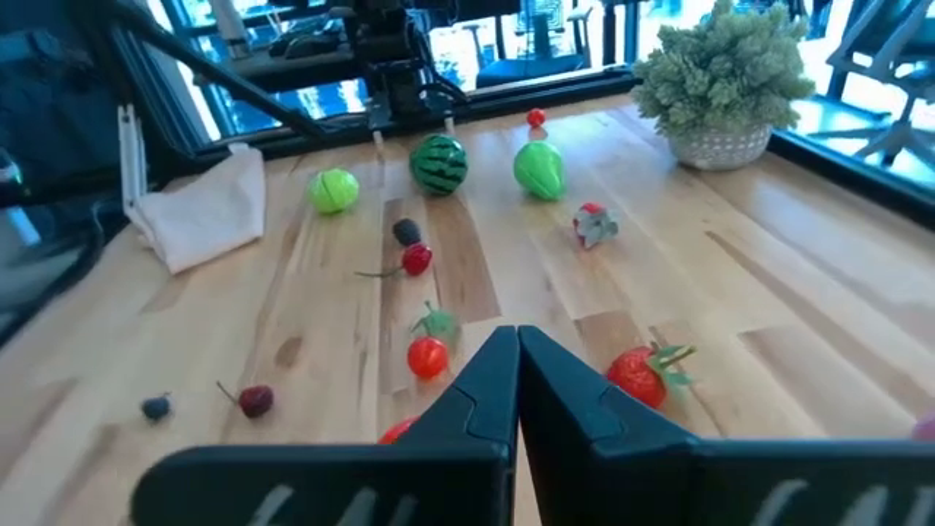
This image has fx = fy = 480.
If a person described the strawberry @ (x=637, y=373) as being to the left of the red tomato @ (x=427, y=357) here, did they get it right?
No

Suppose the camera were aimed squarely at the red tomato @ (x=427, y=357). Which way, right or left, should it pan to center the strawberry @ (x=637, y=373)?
Right

